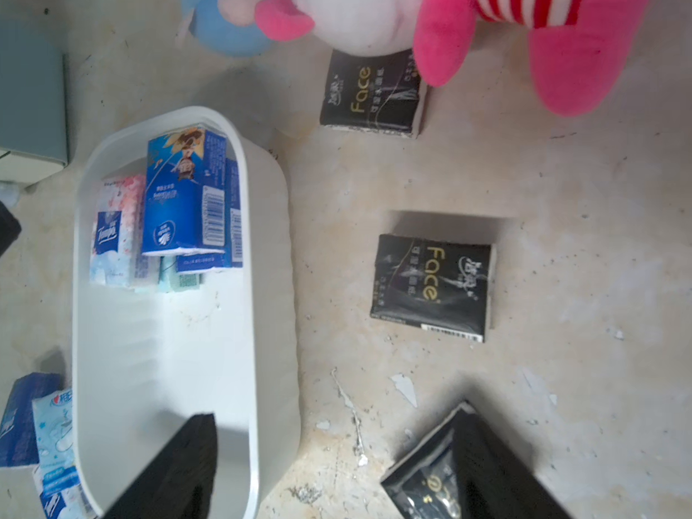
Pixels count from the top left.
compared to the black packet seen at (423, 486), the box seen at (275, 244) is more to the left in this shot.
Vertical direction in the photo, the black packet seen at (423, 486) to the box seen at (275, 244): up.
